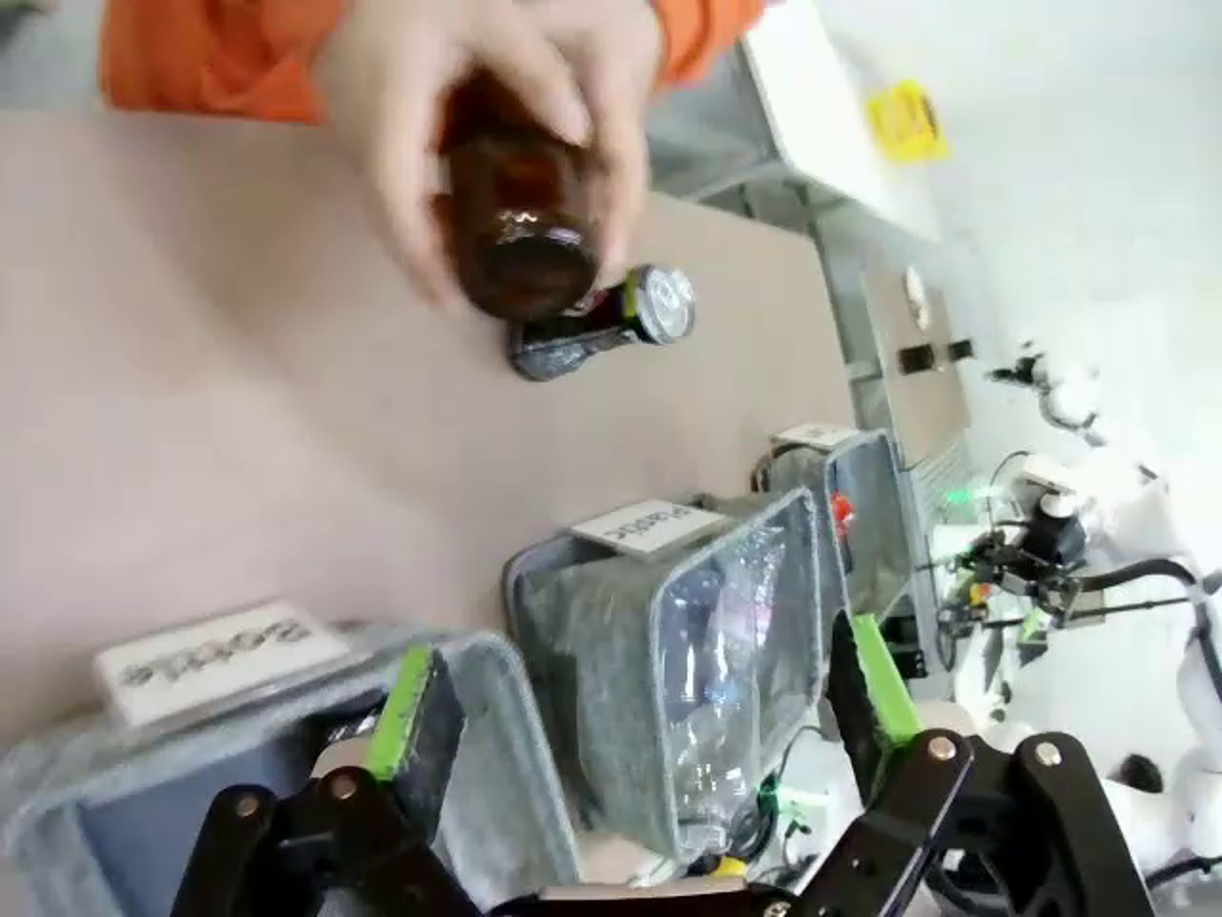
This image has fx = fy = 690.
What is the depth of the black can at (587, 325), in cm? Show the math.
True span ~ 13.6 cm
Edges: (508, 350), (692, 293)
Span in the image = sqrt((692 - 508)**2 + (350 - 293)**2) = 193 px
Distance = focal length * true span / span in the image = 690 * 13.6 / 193 = 48.6 cm
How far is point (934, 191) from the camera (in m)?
2.743
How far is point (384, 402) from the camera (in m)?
0.407
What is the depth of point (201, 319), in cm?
32.1
